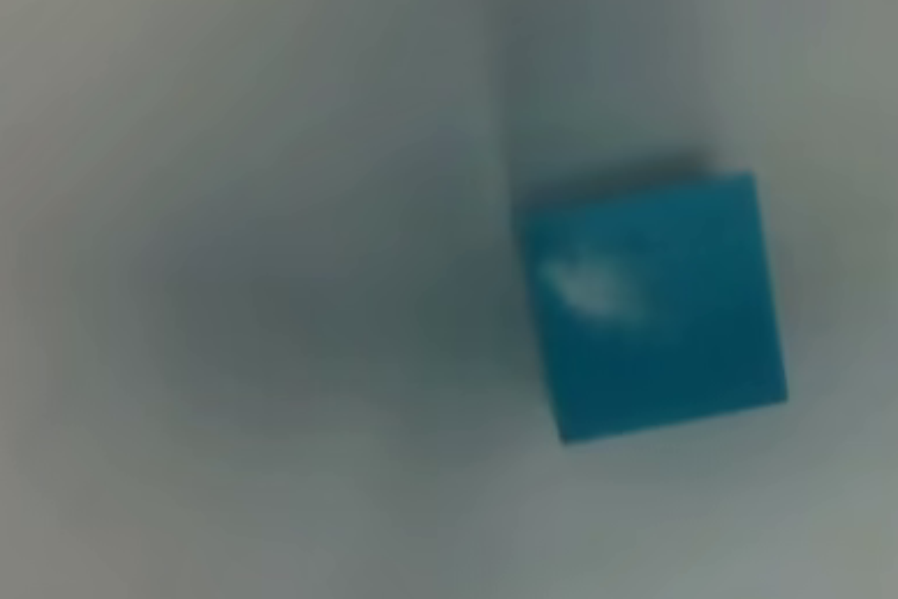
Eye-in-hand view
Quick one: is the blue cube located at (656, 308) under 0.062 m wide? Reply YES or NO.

YES.

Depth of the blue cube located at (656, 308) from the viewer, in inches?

9.4

